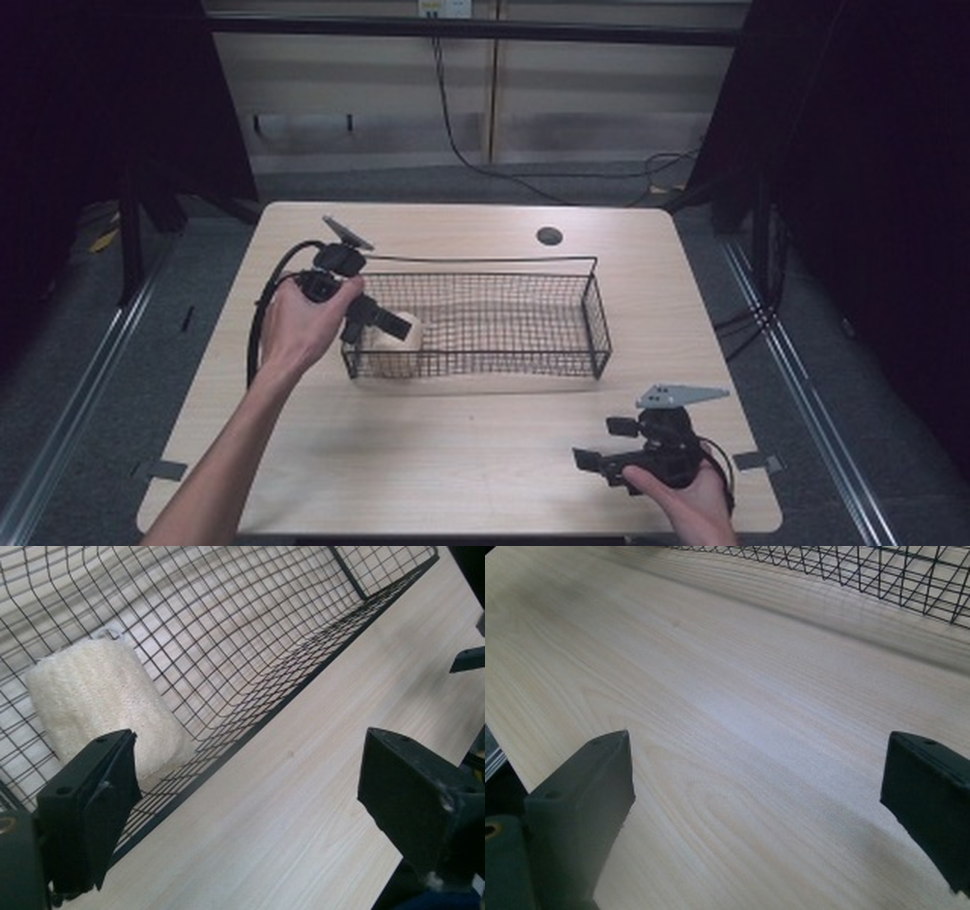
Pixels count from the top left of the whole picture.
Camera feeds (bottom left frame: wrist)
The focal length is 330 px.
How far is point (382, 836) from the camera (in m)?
0.30
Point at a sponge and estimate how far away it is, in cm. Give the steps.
Pixel: (103, 708)
Opposite edges: (54, 751), (155, 685)
Apparent size = √((155 − 54)² + (751 − 685)²) = 121 px
Real size ≈ 6.0 cm
Depth = focal length × real size ÷ apparent size = 330 × 6.0 ÷ 121 = 16.4 cm
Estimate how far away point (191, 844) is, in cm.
22.5
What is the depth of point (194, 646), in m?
0.25
